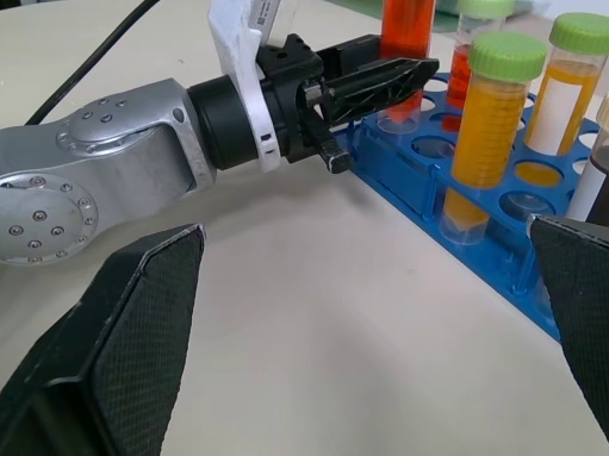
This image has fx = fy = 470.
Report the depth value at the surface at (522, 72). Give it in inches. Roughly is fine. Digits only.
8
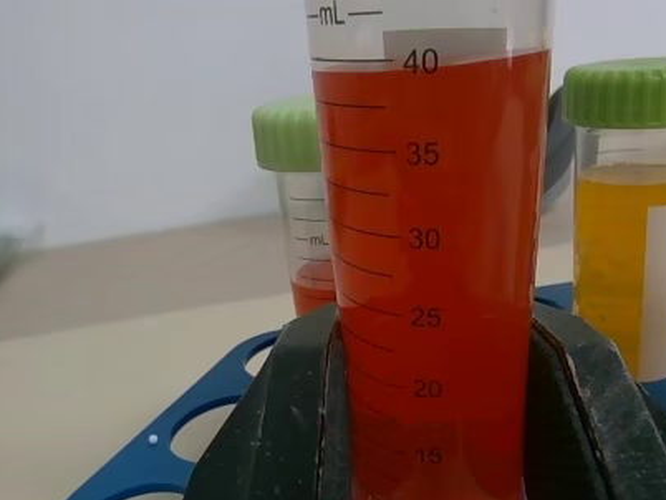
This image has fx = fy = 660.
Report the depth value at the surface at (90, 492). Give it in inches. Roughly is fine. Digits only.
6
